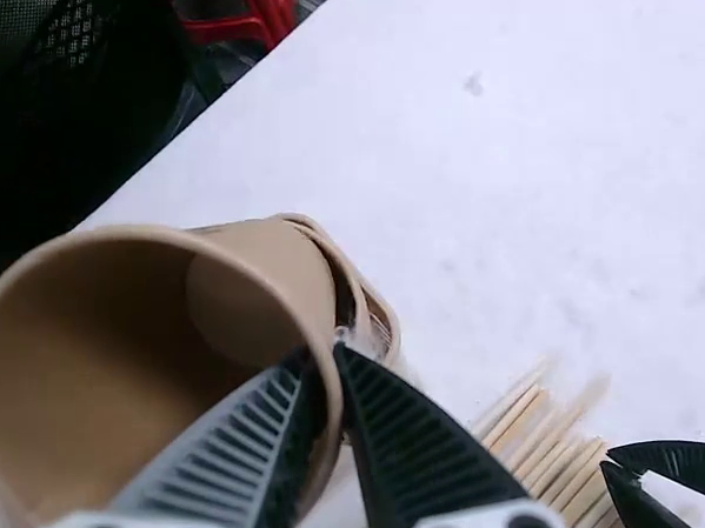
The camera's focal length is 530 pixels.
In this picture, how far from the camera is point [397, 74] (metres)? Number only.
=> 0.365
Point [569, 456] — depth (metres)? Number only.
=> 0.289
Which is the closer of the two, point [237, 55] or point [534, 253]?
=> point [534, 253]
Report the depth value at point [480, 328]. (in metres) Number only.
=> 0.315
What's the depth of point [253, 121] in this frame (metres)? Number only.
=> 0.369
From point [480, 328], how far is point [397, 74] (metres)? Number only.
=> 0.180
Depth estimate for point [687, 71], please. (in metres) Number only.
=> 0.339
